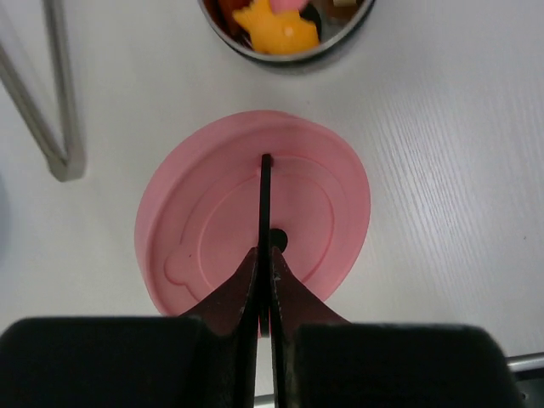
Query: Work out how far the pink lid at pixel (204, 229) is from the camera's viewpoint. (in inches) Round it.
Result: 6 inches
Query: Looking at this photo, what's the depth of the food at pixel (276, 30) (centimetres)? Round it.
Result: 22 centimetres
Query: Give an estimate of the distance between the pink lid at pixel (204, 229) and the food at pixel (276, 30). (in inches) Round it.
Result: 6 inches
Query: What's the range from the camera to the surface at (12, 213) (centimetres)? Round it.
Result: 35 centimetres
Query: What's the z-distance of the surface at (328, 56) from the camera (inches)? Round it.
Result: 10 inches
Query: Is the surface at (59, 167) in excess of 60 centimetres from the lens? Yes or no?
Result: No
